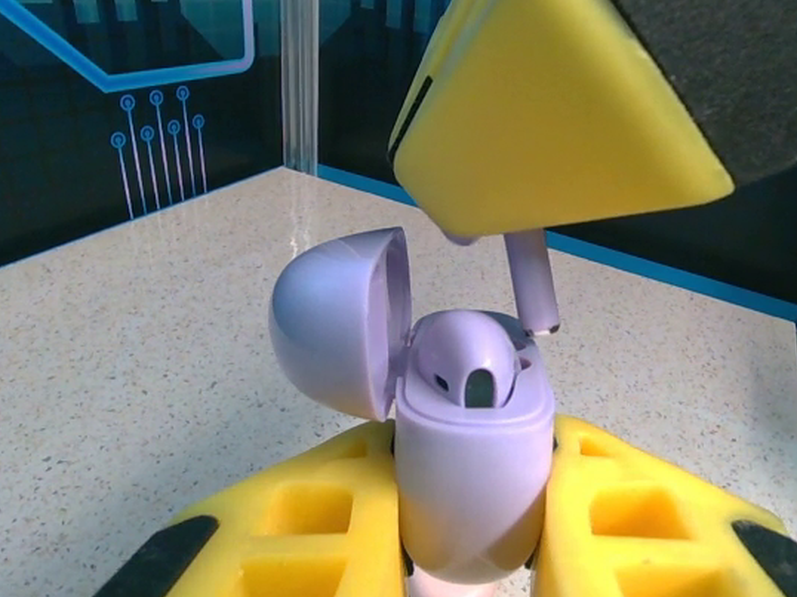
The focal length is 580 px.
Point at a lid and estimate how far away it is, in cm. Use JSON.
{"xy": [339, 308], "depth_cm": 6.6}
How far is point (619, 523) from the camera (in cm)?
6.8
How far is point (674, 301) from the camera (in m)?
0.628
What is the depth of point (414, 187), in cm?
8.0
